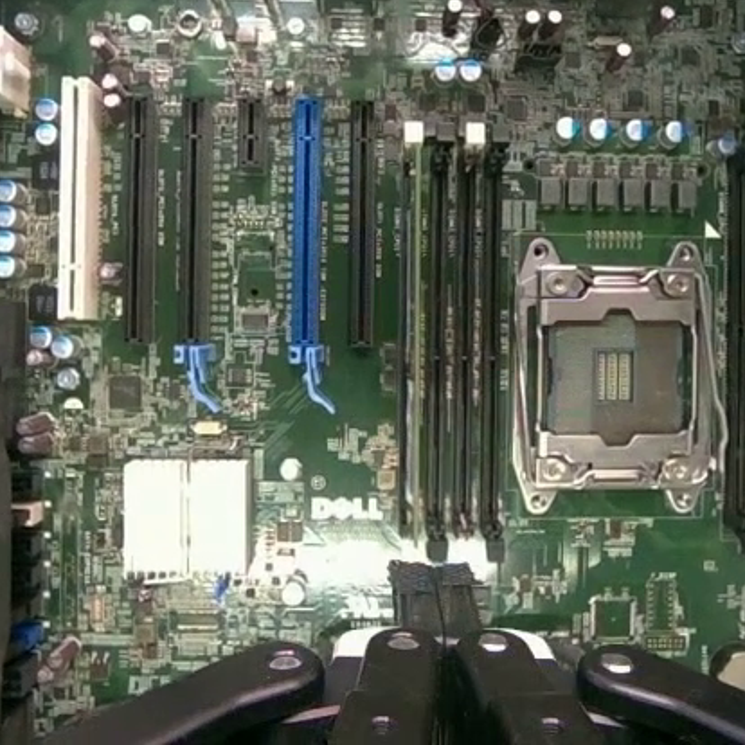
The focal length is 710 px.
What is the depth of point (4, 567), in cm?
23.4
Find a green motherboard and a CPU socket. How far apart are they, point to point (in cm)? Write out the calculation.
Green motherboard: pixel (252, 447), depth ≈ 26.5 cm
CPU socket: pixel (612, 362), depth ≈ 26.8 cm
Difference in the image plane ≈ 13.9 cm
Depth difference = 26.8 − 26.5 = 0.3 cm
Straight-line distance = √(difference in the image plane² + depth difference²) = √(13.9² + 0.3²) = 13.9 cm
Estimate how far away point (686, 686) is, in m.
0.09
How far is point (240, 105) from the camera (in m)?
0.26
